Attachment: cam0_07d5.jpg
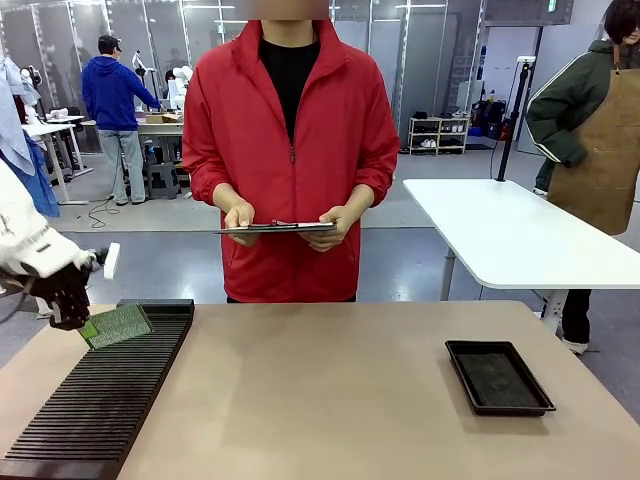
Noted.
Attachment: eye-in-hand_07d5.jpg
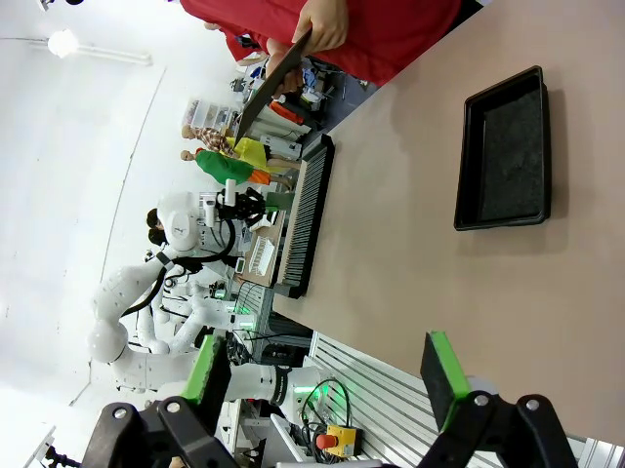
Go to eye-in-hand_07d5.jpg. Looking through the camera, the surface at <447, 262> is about 45.9 centimeters away.
